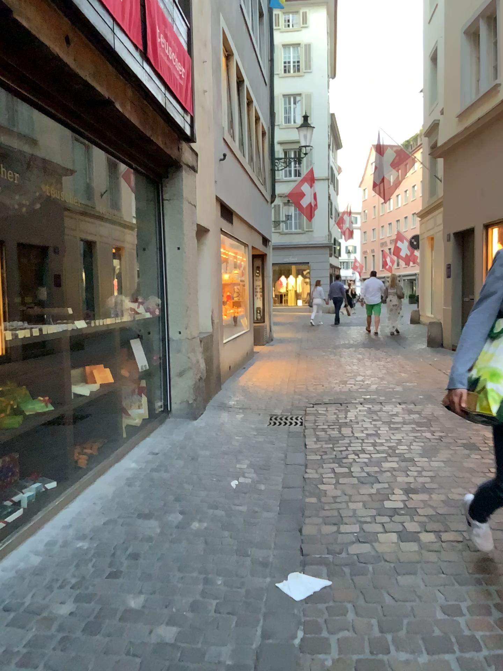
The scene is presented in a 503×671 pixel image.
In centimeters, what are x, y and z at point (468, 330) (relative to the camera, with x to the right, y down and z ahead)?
(88, 1, 226)

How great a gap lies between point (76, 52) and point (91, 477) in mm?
2638

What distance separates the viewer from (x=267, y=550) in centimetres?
286

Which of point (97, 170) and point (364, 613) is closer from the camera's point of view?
point (364, 613)

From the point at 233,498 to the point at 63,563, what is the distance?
120 cm

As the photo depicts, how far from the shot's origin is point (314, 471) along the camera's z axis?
4.08 meters

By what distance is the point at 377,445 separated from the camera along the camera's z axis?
15.1 ft

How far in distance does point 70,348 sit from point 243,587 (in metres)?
2.11

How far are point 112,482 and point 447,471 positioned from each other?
229 cm

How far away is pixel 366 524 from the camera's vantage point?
3.11 m

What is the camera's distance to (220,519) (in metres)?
3.25

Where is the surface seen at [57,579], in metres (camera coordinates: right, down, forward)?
(-0.87, 1.14, 2.54)

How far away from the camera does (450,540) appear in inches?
113

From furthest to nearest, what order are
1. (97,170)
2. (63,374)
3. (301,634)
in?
(97,170), (63,374), (301,634)

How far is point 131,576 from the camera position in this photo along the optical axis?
257cm

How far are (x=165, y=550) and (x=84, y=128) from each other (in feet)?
9.18

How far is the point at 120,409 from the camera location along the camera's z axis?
4711 mm

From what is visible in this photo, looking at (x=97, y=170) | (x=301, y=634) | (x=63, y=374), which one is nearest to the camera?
(x=301, y=634)

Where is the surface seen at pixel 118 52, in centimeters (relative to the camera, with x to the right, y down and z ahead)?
(-82, -171, 349)

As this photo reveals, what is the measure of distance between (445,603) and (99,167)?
373 centimetres

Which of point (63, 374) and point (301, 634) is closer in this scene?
point (301, 634)

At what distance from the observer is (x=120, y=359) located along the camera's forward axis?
4.66 metres
